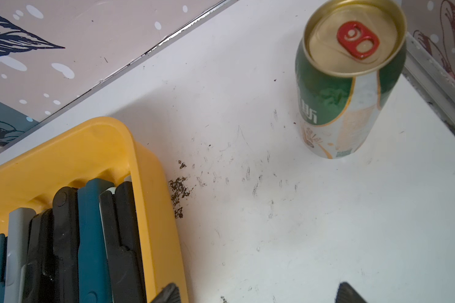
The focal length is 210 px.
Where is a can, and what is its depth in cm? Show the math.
Pixel: (352, 48)
Endpoints: (296, 77), (398, 77)
Size in pixels = 398 - 296 = 102 px
Physical size ≈ 5.8 cm
Distance from the camera = focal length · physical size / size in pixels = 210 · 5.8 / 102 = 11.9 cm
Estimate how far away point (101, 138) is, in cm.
21.9
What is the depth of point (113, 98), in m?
0.32
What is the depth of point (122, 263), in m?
0.18
